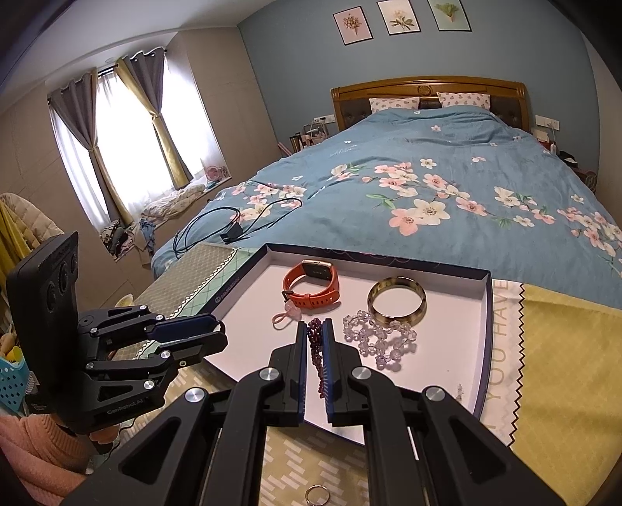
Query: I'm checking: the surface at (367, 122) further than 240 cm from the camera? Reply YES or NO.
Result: NO
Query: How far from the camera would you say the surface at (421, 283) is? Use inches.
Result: Approximately 9.5 in
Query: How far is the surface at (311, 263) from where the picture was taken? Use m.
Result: Approximately 0.290 m
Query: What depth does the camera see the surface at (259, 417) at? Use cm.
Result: Approximately 5.5 cm
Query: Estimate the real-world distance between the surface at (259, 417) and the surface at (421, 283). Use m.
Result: Approximately 0.230 m
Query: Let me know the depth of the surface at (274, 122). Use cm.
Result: Approximately 250.6 cm
